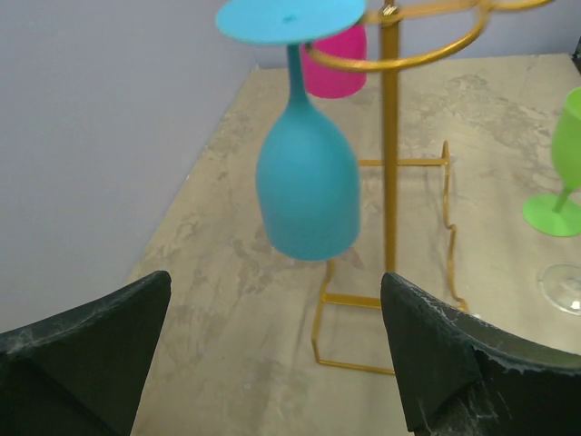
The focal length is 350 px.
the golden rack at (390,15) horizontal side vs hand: right
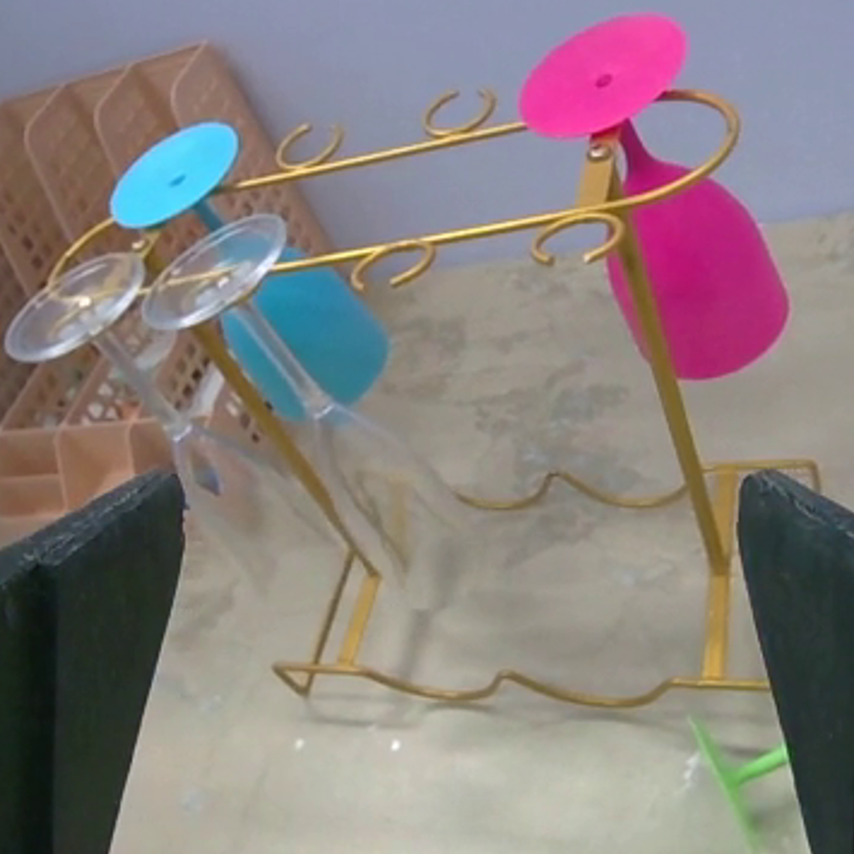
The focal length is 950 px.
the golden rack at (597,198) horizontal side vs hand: right
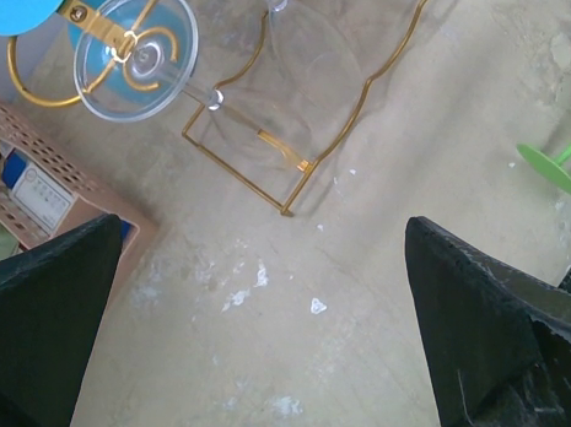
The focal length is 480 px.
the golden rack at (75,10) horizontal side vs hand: left
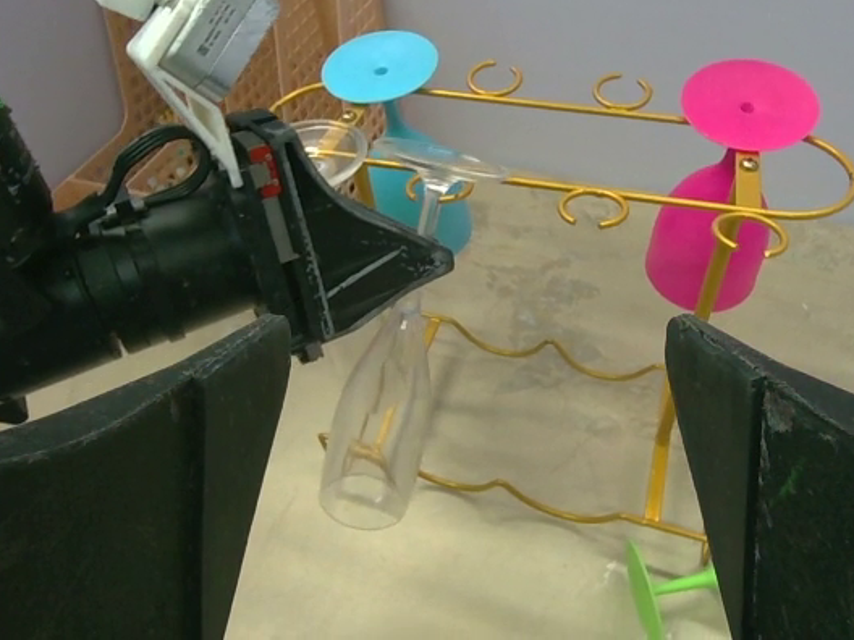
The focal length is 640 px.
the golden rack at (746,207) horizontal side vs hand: right
